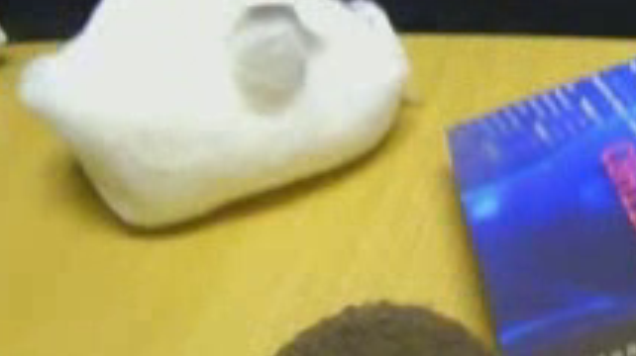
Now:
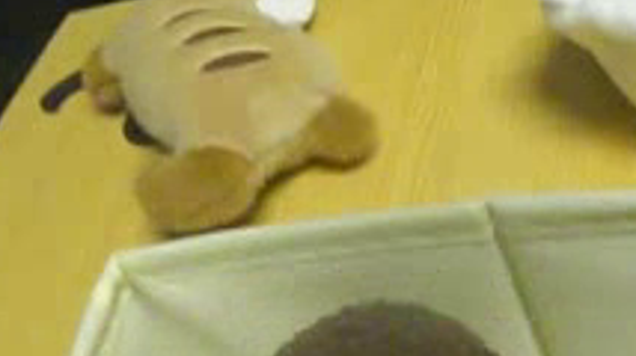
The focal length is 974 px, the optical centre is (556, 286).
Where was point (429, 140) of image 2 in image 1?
out of view
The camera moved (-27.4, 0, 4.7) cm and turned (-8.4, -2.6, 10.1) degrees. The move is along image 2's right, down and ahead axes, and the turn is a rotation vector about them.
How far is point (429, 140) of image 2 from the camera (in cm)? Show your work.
Same point in image 1: out of view, so can't triangulate
Depth by eye ≈ 46.1 cm
